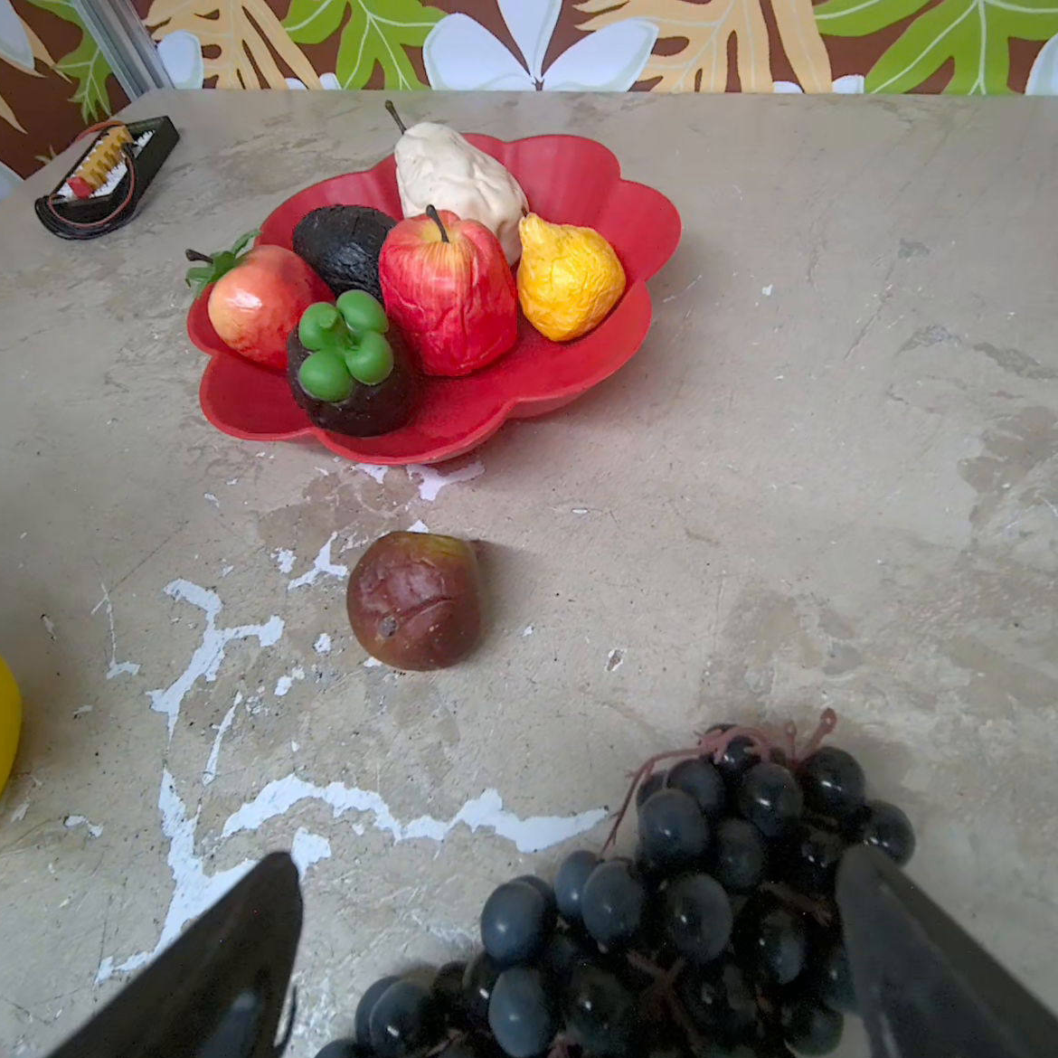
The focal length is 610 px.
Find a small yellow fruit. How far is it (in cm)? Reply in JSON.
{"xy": [569, 269], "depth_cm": 30.1}
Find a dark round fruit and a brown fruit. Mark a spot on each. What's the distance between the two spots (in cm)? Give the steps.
Dark round fruit: pixel (768, 785), depth: about 16.9 cm
Brown fruit: pixel (418, 578), depth: about 21.8 cm
Difference across the image: about 12.0 cm
Depth difference = 21.8 - 16.9 = 4.9 cm
Straight-line distance = sqrt(difference across the image^2 + depth difference^2) = sqrt(12.0^2 + 4.9^2) = 13.0 cm
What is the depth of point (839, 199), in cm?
38.2
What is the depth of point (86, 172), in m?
0.509
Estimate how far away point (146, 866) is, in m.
0.224
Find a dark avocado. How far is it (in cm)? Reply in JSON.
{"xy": [340, 235], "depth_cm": 33.0}
